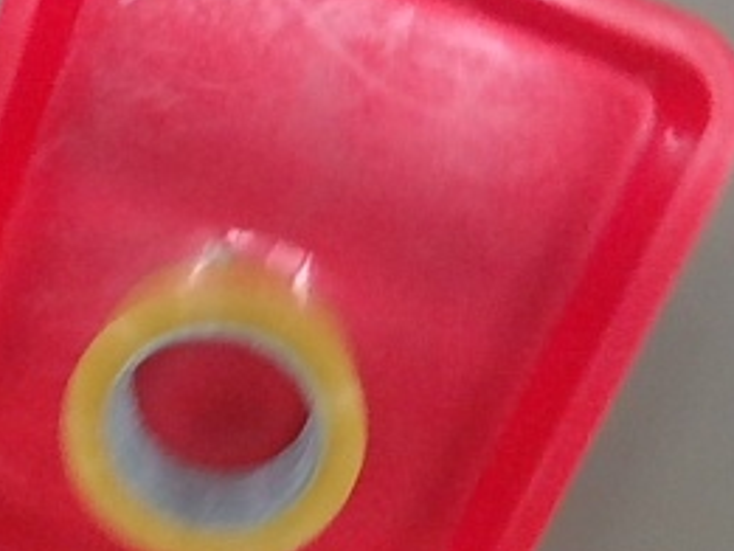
What's the camera depth reading for the tray? [inches]
16.1 inches
From this photo, how wide is the tape? [inches]
4.7 inches
What's the z-distance of the tape from the camera? [inches]
17.7 inches
Measure the tray at (344, 49) to the tape at (212, 428), straight line. [inches]
6.4 inches
